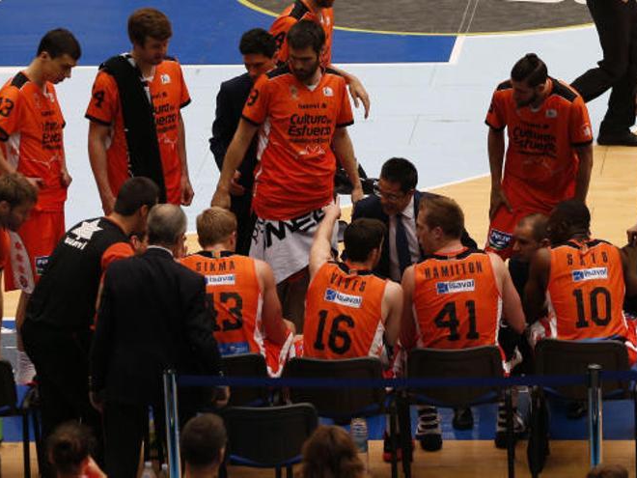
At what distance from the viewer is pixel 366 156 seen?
27.1m

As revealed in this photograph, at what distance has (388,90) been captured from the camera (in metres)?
31.2

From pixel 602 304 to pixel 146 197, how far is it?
8.82 ft

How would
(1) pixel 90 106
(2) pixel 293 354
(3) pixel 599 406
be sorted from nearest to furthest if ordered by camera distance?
(3) pixel 599 406
(2) pixel 293 354
(1) pixel 90 106

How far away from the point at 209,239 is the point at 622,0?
37.6 feet

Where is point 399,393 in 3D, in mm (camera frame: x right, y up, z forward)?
(411, -789, 14538)

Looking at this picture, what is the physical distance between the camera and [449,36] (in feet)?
115

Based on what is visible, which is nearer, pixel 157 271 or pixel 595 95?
pixel 157 271

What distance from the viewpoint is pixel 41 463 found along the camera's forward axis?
14.5 m

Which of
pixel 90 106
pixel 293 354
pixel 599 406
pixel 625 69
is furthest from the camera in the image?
pixel 625 69

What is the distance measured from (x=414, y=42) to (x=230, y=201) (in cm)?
1557

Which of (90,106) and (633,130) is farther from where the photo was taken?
(633,130)

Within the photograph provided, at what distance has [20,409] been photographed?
47.4ft

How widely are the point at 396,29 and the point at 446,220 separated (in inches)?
833

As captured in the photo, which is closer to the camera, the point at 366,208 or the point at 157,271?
the point at 157,271

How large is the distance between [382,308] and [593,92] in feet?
40.5

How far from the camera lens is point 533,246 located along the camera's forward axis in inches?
645

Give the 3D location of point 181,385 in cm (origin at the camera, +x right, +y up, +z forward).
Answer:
(-65, -69, 1347)

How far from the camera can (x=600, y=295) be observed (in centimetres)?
1539

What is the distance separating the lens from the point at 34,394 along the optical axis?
14786 mm

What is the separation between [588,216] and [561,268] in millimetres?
460

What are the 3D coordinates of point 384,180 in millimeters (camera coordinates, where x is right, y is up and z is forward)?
(383, 341, 16507)

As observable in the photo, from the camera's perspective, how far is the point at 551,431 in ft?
54.2
